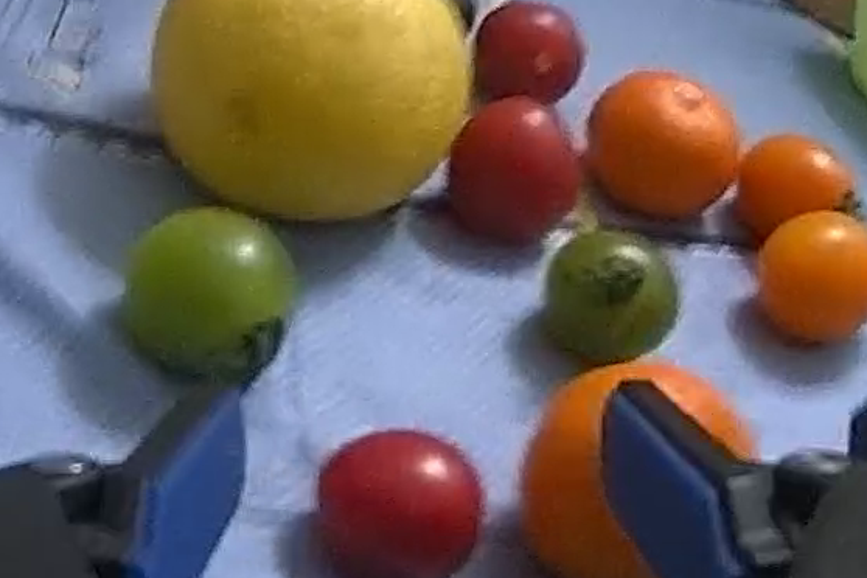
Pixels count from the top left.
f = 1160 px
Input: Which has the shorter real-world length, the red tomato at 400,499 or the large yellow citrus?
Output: the red tomato
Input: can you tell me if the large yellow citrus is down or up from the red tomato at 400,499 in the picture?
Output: up
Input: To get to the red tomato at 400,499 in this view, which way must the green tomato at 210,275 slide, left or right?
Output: right
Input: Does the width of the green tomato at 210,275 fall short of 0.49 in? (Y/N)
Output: N
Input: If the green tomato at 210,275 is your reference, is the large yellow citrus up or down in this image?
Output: up
